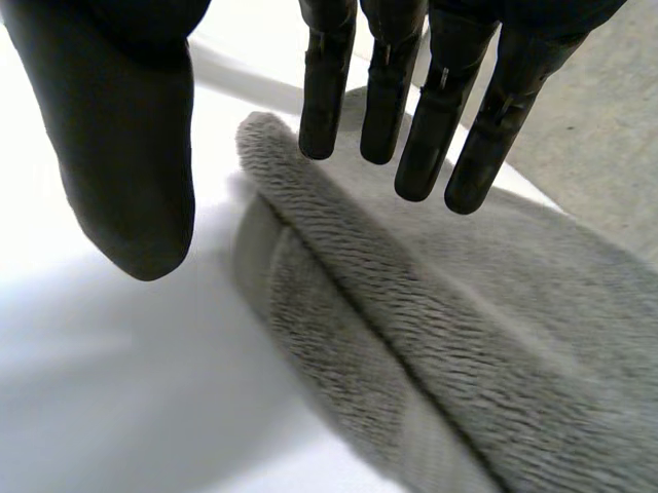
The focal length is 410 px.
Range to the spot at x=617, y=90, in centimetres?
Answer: 59.0 centimetres
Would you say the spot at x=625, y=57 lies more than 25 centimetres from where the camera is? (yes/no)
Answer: Yes
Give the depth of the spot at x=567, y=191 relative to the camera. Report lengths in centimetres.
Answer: 64.0 centimetres
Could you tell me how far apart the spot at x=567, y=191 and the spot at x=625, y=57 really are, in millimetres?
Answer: 203 millimetres
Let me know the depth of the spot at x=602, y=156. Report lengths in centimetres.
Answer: 60.3 centimetres
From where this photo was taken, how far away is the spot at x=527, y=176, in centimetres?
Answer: 68.5 centimetres
